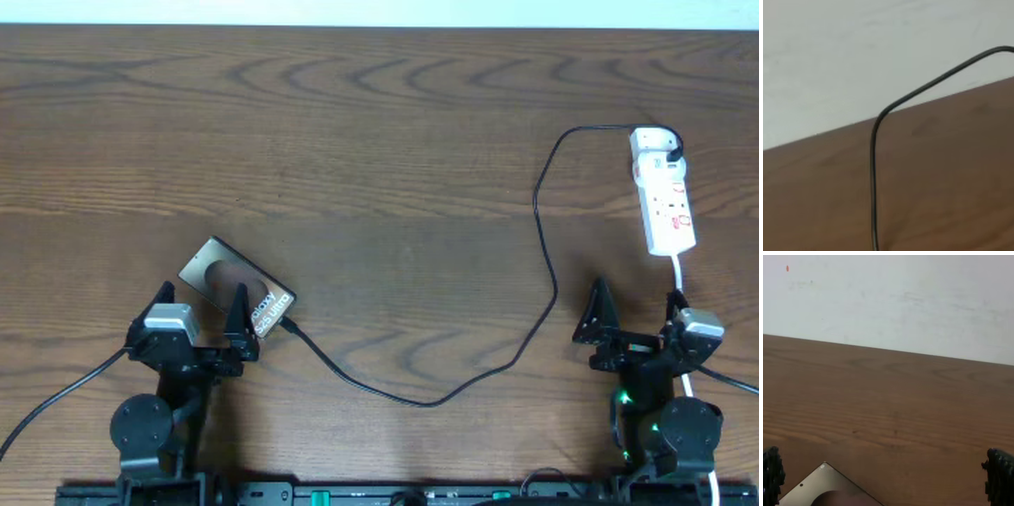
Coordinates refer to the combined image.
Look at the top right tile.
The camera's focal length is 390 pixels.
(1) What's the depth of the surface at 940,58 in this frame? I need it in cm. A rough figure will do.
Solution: 60 cm
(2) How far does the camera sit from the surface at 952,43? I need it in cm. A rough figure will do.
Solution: 59 cm
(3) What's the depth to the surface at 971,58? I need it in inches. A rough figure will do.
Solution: 23 in
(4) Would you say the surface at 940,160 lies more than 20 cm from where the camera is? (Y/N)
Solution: Y
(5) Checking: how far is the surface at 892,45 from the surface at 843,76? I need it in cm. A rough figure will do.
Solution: 9 cm
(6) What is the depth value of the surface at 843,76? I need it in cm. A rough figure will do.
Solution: 61 cm
